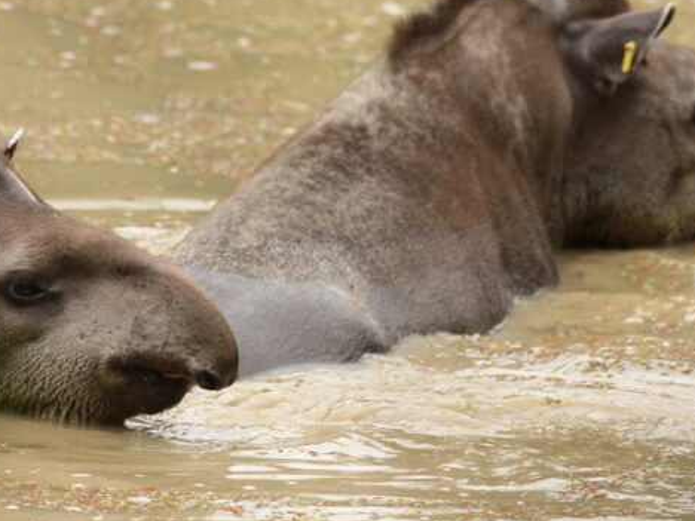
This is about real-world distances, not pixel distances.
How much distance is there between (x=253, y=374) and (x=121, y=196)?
24.2ft

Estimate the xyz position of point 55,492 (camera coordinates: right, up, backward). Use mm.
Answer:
(-956, -759, -12013)

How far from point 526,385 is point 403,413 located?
1.51 m

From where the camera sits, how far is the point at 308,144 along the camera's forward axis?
18.7 m

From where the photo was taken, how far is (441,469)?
13.4 metres

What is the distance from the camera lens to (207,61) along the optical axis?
31059 millimetres

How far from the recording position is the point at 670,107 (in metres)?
21.6

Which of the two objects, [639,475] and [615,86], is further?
[615,86]

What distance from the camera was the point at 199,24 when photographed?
33.5 meters

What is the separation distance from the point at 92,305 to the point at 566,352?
4.73 meters

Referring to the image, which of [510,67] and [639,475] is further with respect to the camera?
[510,67]

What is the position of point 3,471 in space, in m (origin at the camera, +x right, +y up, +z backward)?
(-1.17, -0.72, -12.49)

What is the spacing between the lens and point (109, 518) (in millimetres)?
11373

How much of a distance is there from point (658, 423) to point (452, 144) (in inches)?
175

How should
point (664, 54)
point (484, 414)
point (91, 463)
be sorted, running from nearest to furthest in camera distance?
point (91, 463)
point (484, 414)
point (664, 54)

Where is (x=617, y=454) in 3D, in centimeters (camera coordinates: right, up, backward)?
(104, -75, -1411)

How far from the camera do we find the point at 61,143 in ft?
84.2

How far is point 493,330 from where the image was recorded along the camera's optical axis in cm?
1894

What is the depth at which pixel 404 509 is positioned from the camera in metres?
12.0

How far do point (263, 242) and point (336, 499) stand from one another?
535 cm

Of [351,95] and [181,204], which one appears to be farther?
[181,204]

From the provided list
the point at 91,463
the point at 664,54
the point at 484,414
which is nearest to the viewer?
the point at 91,463

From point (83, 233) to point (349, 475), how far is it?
1724 millimetres
